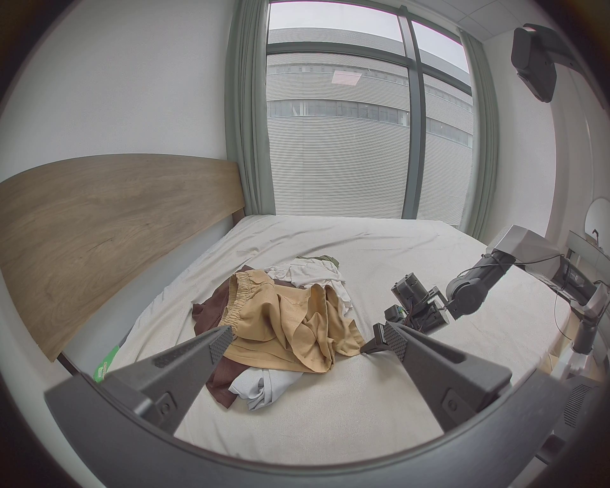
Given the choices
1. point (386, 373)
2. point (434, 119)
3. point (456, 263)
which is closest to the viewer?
point (386, 373)

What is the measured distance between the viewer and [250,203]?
1.38 meters

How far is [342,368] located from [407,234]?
100.4cm

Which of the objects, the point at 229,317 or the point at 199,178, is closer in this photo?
the point at 229,317

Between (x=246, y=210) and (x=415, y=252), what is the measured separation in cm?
131.7

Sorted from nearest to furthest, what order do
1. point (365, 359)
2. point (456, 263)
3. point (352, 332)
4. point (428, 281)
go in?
1. point (365, 359)
2. point (352, 332)
3. point (428, 281)
4. point (456, 263)

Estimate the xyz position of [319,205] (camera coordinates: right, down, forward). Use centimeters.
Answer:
(13.7, -36.4, 151.2)

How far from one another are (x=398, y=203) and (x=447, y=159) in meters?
0.72

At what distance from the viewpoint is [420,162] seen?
1242 millimetres

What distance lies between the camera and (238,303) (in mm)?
310

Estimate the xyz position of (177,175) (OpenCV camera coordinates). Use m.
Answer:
(-0.564, -0.306, 0.586)

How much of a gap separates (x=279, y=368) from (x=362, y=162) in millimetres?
1599

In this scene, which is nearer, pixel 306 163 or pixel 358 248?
pixel 358 248

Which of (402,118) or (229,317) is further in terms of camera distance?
(402,118)

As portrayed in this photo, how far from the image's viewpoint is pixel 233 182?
1172 millimetres

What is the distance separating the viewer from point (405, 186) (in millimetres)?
1458

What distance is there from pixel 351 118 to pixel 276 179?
889mm

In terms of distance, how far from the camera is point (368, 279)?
22.84 inches

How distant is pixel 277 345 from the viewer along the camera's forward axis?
283 mm

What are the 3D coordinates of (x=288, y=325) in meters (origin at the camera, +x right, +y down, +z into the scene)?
(-0.028, 0.145, 0.276)

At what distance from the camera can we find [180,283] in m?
0.51

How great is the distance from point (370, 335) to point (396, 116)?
71.86 inches

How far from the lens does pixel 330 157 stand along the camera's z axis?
136.1 cm
